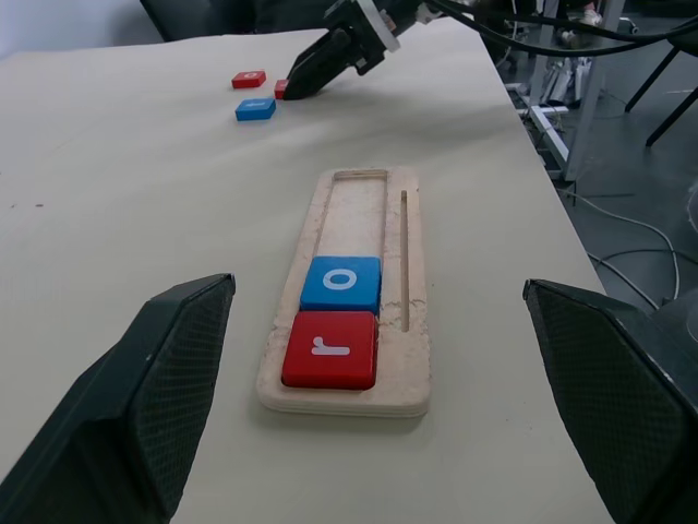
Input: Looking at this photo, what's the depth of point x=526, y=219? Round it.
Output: Around 0.24m
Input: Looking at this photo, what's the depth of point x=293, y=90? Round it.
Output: Around 0.40m
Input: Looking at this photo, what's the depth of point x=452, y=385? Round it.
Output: Around 0.17m
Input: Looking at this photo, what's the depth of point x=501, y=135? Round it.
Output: Around 0.33m
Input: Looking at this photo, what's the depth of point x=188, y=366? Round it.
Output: Around 0.08m
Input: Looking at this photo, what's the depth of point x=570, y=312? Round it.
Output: Around 0.08m
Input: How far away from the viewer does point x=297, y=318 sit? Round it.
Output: Around 0.17m
